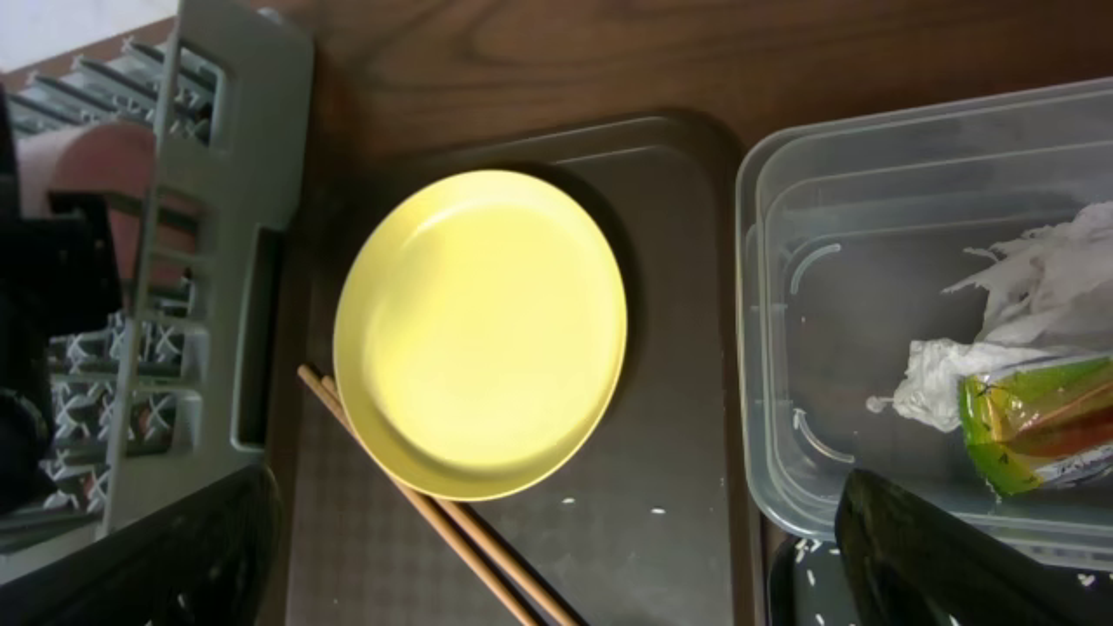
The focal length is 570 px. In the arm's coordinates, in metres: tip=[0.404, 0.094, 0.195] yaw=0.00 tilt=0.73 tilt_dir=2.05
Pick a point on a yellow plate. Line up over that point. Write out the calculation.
Yellow plate: pixel (480, 336)
Spot straight below the gripper: (707, 459)
Gap right in the image ≈ -0.125 m
Gap up in the image ≈ 0.067 m
Image right, in the arm's axes = (cos(yaw), sin(yaw)) = (cos(0.00), sin(0.00)) = (1.000, 0.000)
Image up, in the arm's axes = (-sin(yaw), cos(yaw)) = (0.000, 1.000)
Move = gap right × image right + gap up × image up = -0.125 × (1.000, 0.000) + 0.067 × (0.000, 1.000) = (-0.125, 0.067) m
New position = tip + move = (0.404, 0.094) + (-0.125, 0.067) = (0.279, 0.161) m
Length of the move = √((-0.125)² + 0.067²) = 0.142 m
Already lined up (within 0.02 m)? 0.142 ≥ 0.02, so no
